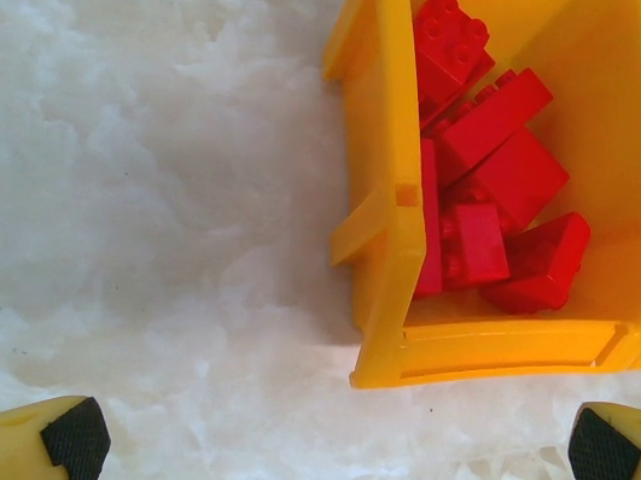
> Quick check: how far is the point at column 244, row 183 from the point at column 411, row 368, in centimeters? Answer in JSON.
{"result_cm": 10.4}
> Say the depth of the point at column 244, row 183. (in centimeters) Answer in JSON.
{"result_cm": 20.8}
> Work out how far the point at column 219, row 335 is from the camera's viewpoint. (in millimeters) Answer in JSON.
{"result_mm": 189}
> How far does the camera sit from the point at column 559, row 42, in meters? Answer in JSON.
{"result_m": 0.223}
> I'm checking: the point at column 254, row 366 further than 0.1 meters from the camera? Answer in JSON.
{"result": true}
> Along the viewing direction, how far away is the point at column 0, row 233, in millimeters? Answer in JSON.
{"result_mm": 179}
